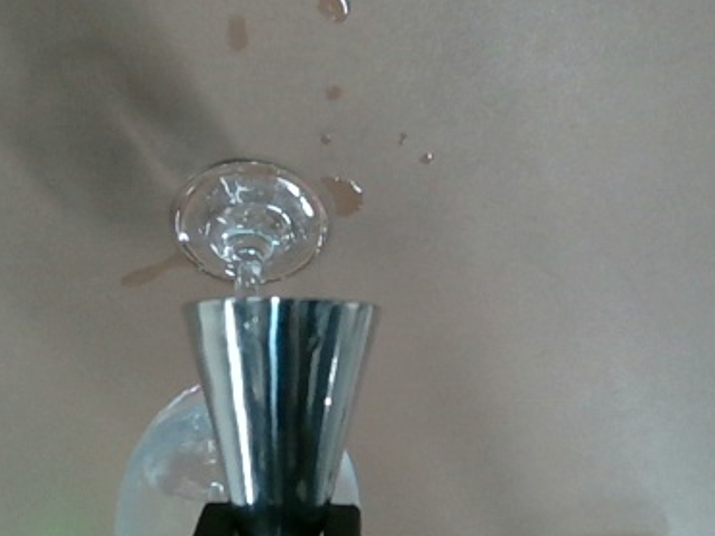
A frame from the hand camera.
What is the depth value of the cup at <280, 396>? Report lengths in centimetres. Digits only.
13.7

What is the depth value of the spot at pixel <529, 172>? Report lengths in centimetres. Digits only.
32.9

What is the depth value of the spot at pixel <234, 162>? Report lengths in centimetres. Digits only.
31.3

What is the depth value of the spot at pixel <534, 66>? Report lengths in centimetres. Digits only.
29.4

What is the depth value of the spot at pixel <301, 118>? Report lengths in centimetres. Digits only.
30.2

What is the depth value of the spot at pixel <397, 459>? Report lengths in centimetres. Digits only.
48.1

